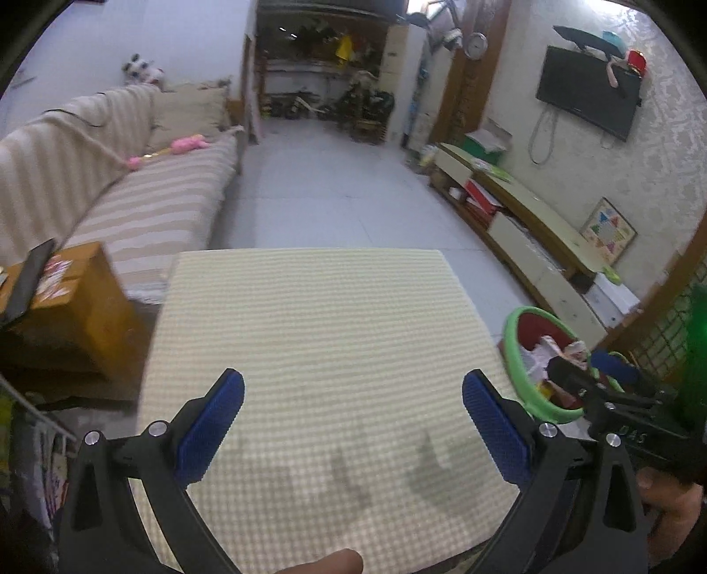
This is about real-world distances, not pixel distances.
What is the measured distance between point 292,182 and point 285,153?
0.75 meters

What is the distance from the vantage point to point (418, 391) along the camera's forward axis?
33.6 centimetres

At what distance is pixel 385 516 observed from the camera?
0.710 feet

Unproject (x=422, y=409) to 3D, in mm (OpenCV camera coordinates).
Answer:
(86, 143, 317)

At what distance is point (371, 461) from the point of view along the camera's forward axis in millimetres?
263

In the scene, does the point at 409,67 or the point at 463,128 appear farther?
the point at 409,67

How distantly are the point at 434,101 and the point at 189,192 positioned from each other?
276.2 centimetres

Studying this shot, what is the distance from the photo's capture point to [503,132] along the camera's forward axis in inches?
61.90

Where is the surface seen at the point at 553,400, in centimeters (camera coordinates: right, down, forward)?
(40.7, 21.2, 41.6)

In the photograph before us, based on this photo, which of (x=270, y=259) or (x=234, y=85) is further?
(x=234, y=85)

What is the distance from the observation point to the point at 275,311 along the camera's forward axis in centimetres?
38.9

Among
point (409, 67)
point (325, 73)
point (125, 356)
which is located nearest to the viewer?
point (125, 356)

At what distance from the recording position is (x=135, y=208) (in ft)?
2.08

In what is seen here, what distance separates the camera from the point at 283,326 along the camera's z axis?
0.37 metres

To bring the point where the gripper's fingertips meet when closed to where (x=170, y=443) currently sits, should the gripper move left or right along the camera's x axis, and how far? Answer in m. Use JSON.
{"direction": "left", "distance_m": 0.054}

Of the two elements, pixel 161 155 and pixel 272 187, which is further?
pixel 272 187

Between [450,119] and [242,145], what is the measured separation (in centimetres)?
188.7

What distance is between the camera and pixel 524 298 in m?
1.26

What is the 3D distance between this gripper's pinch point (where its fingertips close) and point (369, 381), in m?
0.22

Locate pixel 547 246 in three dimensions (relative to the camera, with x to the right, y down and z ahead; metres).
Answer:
(0.971, -0.256, 1.099)

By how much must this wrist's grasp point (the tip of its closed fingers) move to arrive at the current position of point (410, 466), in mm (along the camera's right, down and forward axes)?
(65, 159, 132)

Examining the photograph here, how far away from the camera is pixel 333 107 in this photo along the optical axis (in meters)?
3.57

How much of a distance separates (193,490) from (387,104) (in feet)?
10.95

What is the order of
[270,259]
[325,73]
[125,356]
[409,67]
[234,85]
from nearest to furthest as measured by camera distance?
1. [125,356]
2. [270,259]
3. [234,85]
4. [409,67]
5. [325,73]

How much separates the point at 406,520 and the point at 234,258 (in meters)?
0.48

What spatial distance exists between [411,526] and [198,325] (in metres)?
0.38

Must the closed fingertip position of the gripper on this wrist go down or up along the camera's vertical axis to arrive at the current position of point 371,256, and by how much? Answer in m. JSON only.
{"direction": "up", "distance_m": 0.113}
